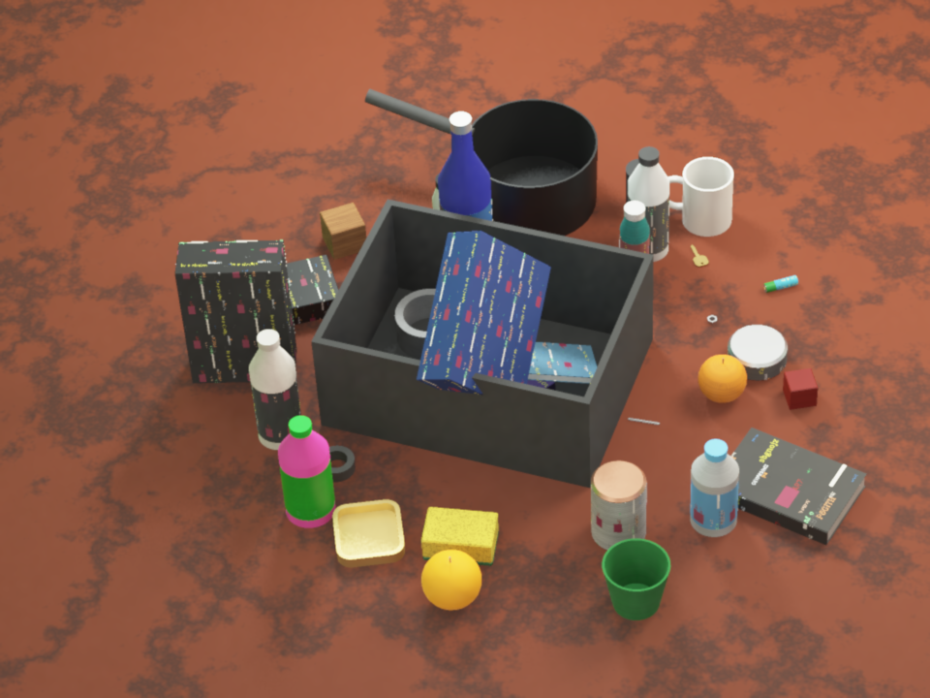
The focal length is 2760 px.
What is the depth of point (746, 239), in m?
4.13
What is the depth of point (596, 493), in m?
3.65
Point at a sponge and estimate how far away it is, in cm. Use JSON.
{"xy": [460, 533], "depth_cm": 370.2}
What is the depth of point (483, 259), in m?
3.75
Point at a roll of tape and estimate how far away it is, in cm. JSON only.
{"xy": [344, 457], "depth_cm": 384.9}
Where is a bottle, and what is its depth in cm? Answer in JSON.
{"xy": [306, 475], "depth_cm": 369.7}
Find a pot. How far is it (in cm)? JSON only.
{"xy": [527, 160], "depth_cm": 427.2}
